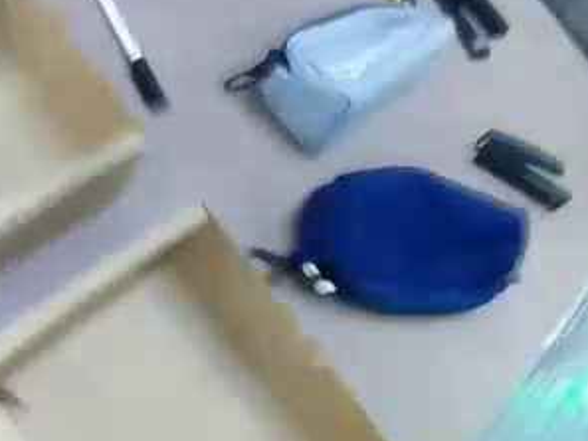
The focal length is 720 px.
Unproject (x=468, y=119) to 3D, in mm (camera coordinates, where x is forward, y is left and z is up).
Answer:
(766, -188, 113)

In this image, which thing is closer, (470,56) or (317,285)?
(317,285)

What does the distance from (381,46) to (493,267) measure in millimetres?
225

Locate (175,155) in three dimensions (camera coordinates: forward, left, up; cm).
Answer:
(56.8, 9.5, 5.3)

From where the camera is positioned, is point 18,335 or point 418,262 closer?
point 18,335

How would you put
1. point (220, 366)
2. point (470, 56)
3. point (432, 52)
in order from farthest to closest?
point (470, 56)
point (432, 52)
point (220, 366)

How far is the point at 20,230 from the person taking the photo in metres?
0.407

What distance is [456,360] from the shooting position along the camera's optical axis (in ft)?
2.044

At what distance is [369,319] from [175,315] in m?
0.169

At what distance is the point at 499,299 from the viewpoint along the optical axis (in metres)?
0.681

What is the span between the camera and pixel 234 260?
0.471 m

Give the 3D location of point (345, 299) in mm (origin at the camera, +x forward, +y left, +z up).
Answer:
(588, -42, -65)

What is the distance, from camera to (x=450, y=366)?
2.023 ft

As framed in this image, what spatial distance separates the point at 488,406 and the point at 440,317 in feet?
0.305

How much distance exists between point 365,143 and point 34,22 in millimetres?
324

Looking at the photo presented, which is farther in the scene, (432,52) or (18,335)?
(432,52)

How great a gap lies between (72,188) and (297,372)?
0.198 meters

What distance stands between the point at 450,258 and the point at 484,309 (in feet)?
0.268

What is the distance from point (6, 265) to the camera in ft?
1.470

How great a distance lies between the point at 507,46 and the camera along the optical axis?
0.872 m

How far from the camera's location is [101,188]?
471 mm

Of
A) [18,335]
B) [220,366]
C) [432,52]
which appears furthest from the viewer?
[432,52]

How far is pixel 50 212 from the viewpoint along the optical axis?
426 millimetres
